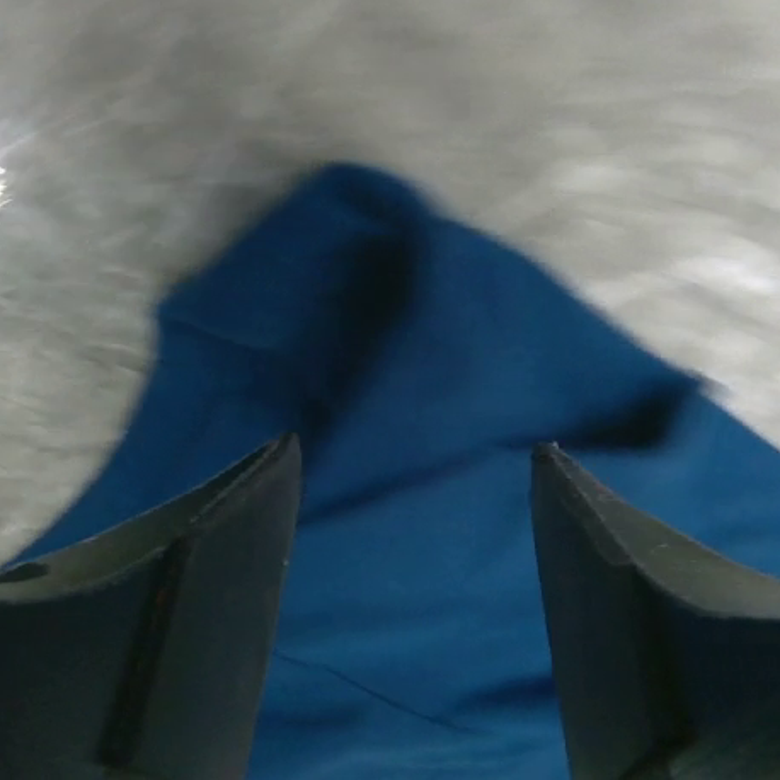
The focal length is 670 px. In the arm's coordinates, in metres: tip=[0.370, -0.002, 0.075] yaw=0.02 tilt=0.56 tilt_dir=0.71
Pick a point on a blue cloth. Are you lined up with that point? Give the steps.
Blue cloth: at (365, 324)
Where the gripper would land: (338, 347)
Gap right in the picture ≈ 0.008 m
Gap up in the picture ≈ 0.006 m
Picture right, in the arm's axes = (cos(yaw), sin(yaw)) = (cos(0.02), sin(0.02)) = (1.000, 0.020)
Picture up, in the arm's axes = (-sin(yaw), cos(yaw)) = (-0.020, 1.000)
Move = gap right × picture right + gap up × picture up = 0.008 × (1.000, 0.020) + 0.006 × (-0.020, 1.000) = (0.008, 0.006) m
Goal = tip + move = (0.370, -0.002) + (0.008, 0.006) = (0.378, 0.004) m
Distance to move = √(0.008² + 0.006²) = 0.010 m
Lined up (within 0.02 m)? 0.010 < 0.02, so yes
